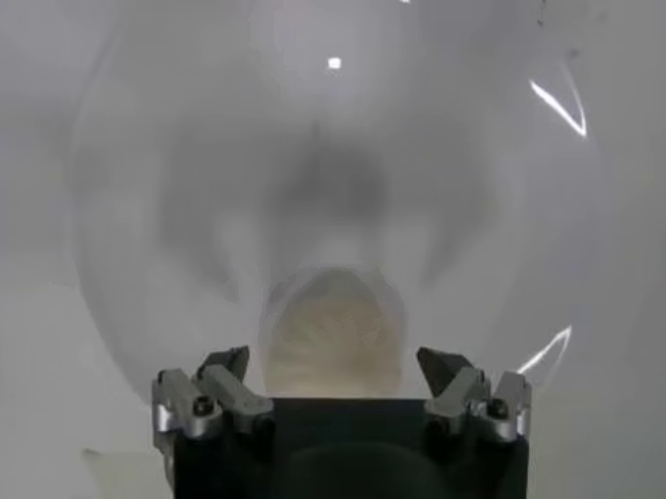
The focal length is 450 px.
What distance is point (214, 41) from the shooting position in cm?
24.9

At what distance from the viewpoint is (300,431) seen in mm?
149

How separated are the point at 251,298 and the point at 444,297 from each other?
125 millimetres

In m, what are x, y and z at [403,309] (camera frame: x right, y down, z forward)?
(0.045, 0.039, 0.289)

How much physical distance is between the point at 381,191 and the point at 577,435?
224 mm

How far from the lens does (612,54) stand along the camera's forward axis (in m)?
0.321

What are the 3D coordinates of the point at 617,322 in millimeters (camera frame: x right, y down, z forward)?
(205, 52, 326)

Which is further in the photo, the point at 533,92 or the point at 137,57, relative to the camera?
the point at 533,92

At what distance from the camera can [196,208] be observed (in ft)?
0.842

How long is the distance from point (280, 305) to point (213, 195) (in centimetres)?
7.7

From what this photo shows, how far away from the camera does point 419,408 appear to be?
16.3cm

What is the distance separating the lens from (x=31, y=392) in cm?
24.4

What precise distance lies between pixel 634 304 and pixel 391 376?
192 mm

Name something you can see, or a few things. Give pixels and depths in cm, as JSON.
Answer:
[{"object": "plate", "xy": [148, 204], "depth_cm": 24.7}]

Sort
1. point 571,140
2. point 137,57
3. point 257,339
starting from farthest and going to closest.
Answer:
point 571,140 > point 257,339 > point 137,57

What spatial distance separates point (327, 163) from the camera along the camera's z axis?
27.5cm

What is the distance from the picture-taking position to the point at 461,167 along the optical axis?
0.965 feet

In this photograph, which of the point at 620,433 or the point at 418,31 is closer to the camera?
the point at 418,31
